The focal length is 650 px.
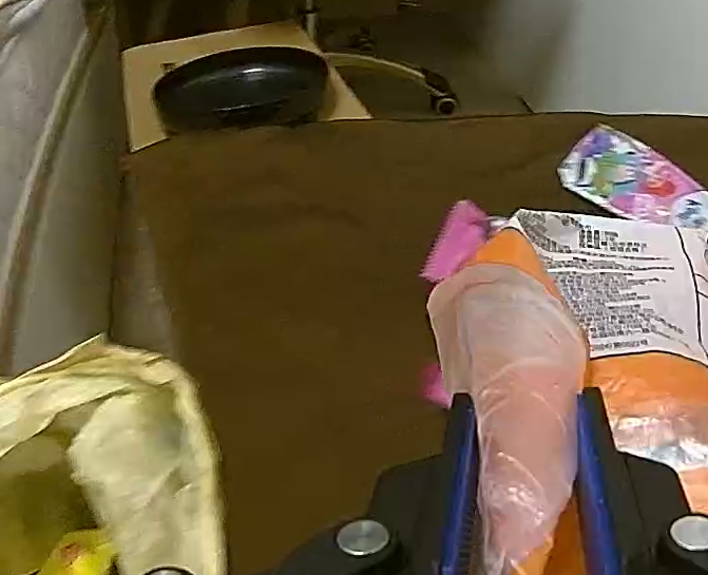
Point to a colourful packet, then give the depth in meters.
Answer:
(638, 187), 0.397 meters

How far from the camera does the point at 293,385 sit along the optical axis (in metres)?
0.291

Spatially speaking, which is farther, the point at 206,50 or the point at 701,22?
the point at 206,50

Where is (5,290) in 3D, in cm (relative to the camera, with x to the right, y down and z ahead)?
(-35.9, 0.7, 59.1)

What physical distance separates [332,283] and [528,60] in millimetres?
1303

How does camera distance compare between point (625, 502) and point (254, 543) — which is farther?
point (254, 543)

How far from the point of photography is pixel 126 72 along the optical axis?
95.1 cm

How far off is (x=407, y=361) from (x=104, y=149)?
973 mm

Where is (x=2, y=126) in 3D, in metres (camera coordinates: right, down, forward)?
(-0.390, -0.162, 0.612)

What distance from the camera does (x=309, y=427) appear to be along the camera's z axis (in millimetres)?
274

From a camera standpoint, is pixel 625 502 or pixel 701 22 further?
pixel 701 22

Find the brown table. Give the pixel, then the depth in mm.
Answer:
(275, 261), 348 mm

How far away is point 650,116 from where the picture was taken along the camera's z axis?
0.505 metres

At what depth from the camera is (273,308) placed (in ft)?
1.060

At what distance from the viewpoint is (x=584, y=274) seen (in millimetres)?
148

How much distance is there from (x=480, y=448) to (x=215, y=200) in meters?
0.308

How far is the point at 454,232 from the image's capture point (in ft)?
1.125

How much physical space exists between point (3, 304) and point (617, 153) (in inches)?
22.49

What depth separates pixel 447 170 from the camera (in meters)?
0.418
